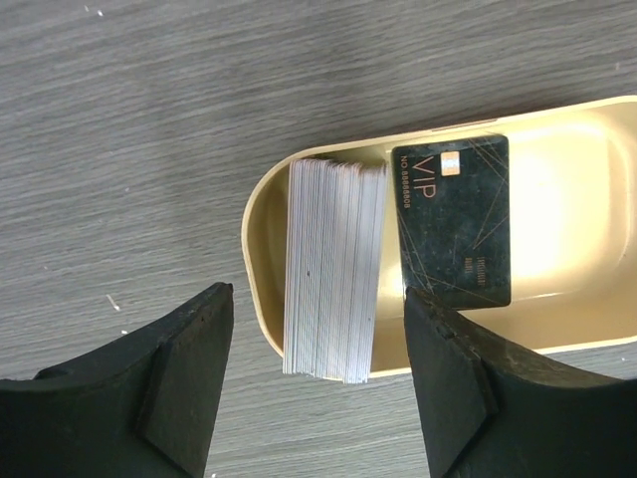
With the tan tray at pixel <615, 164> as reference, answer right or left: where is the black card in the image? Left.
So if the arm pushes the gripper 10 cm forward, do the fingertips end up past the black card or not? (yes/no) Yes.
